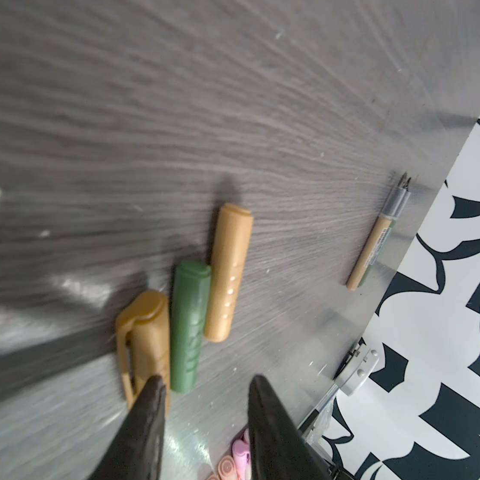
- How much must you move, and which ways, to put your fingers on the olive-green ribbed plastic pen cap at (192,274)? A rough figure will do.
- Left 0 centimeters, then up 3 centimeters, then forward 2 centimeters
